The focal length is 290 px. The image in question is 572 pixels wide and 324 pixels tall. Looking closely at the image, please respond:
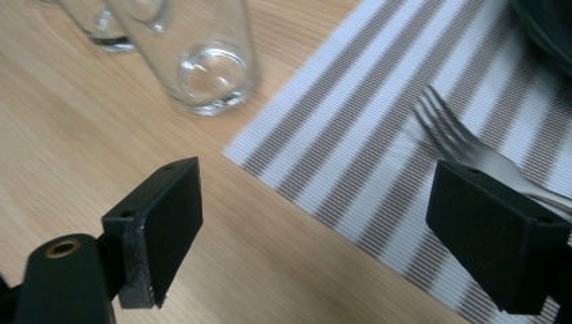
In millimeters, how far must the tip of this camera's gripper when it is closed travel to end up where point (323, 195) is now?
33

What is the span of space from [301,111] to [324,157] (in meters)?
0.03

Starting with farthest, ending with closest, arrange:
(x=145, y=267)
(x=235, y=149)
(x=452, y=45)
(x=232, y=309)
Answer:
(x=452, y=45), (x=235, y=149), (x=232, y=309), (x=145, y=267)

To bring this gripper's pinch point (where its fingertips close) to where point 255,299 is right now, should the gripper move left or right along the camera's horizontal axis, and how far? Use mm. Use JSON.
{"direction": "left", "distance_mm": 22}

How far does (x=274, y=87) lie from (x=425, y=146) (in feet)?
0.30

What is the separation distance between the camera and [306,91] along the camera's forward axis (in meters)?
0.17

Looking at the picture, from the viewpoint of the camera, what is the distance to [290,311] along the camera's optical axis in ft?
0.40

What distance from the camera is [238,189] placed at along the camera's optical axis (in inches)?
5.84

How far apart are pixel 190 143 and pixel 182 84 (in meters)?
0.03

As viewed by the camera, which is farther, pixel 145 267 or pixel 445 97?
pixel 445 97

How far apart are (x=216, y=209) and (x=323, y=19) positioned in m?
0.15

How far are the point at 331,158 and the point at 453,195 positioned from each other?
0.240 ft

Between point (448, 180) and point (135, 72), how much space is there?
7.68 inches

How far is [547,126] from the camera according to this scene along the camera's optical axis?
14.8cm

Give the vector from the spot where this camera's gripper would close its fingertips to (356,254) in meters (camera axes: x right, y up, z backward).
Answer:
(0.022, -0.034, -0.016)

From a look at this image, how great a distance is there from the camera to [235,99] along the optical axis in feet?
0.55

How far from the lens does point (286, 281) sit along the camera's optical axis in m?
0.13

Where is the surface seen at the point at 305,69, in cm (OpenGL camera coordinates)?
(1.2, 5.7, -18.1)

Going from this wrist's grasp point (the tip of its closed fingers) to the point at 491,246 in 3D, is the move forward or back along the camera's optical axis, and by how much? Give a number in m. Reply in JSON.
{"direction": "back", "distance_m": 0.043}

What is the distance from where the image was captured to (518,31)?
0.591ft

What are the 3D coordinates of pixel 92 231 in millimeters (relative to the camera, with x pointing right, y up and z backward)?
(-97, -35, -146)

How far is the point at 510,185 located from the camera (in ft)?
0.44

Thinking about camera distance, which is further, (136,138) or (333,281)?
(136,138)

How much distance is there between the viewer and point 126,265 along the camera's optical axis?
0.205 feet

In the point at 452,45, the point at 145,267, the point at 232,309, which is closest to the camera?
the point at 145,267

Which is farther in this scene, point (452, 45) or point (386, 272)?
point (452, 45)

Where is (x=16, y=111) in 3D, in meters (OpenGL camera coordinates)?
(-0.174, 0.033, -0.189)
